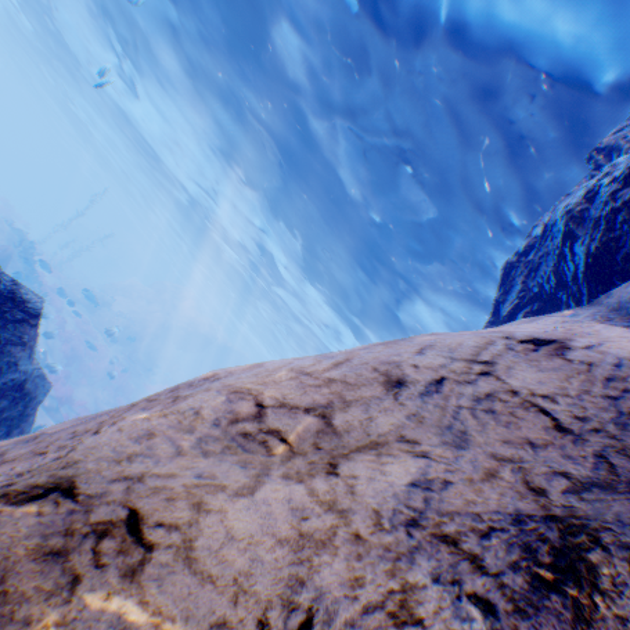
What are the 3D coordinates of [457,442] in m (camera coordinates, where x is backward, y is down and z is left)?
(-1.75, 0.47, -0.52)

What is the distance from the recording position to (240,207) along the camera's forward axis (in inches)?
877

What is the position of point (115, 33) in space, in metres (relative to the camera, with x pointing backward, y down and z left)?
(-17.85, -12.16, 8.64)

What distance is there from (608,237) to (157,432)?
11.4ft

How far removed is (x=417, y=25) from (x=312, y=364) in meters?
7.79

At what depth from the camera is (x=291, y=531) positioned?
131 centimetres

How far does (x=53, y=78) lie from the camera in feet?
115

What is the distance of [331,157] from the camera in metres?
12.7

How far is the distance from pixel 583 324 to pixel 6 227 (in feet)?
93.2

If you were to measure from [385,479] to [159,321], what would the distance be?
37.7 meters

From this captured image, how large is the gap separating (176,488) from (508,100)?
27.0 ft

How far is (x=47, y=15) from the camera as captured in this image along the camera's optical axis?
23329mm

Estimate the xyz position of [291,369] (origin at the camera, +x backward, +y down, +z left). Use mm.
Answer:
(-2158, 257, 125)

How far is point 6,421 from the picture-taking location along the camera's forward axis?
5.08 metres

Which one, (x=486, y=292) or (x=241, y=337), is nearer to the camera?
(x=486, y=292)

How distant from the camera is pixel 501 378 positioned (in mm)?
2030

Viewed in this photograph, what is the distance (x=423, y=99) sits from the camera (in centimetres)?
877

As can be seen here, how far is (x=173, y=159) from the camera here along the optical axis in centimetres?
2527

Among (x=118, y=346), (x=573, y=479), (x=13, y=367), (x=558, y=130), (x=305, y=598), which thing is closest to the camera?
(x=305, y=598)

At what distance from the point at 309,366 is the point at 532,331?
1.48 meters

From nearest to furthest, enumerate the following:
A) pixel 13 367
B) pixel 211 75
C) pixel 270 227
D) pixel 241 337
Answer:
1. pixel 13 367
2. pixel 211 75
3. pixel 270 227
4. pixel 241 337

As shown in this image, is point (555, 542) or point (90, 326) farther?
point (90, 326)

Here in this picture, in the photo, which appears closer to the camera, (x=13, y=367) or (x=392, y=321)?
(x=13, y=367)
